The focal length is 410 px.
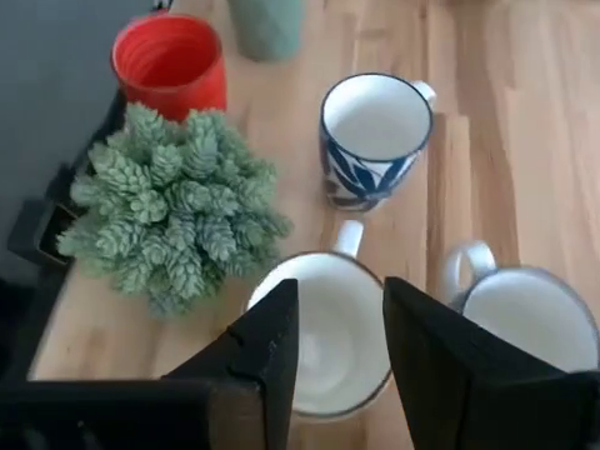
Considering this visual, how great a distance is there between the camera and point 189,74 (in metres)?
0.374

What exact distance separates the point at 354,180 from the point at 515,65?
30.4 cm

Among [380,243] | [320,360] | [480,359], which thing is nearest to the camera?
[480,359]

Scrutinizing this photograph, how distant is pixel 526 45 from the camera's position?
0.484 meters

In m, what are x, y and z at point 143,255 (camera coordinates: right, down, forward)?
(-0.097, 0.019, 0.252)

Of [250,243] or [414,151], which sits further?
[414,151]

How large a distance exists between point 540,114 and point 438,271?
229mm

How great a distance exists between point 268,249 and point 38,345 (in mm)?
217

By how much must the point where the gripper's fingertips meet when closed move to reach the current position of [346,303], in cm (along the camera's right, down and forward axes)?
(1.8, 3.1, 14.8)

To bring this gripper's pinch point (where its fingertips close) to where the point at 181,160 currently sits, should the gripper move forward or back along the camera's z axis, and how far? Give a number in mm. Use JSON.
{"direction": "forward", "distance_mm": 139}

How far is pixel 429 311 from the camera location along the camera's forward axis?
3.23 inches

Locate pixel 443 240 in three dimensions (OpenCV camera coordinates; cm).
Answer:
(13.5, 1.5, 38.0)

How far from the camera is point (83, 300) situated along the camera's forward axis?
1.143 feet

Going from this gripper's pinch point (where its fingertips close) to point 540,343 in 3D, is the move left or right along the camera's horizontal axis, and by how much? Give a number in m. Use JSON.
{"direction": "right", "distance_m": 0.145}

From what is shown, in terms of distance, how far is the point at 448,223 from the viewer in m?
0.387

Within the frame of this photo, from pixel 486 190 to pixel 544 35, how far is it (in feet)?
0.804

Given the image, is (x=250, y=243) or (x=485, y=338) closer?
(x=485, y=338)

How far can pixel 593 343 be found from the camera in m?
0.240

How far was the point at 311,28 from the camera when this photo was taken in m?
0.485

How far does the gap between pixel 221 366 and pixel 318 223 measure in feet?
1.066

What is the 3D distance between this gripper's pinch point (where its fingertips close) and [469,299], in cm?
17.1

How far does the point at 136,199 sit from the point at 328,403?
0.159 m

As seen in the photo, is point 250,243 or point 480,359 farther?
point 250,243

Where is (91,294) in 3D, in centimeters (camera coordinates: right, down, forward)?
(-18.0, 6.0, 35.1)

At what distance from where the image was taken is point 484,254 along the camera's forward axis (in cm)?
27.0

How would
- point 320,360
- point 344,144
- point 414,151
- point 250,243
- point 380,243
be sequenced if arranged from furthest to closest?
point 380,243 > point 344,144 > point 414,151 > point 250,243 > point 320,360

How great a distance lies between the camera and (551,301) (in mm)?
255
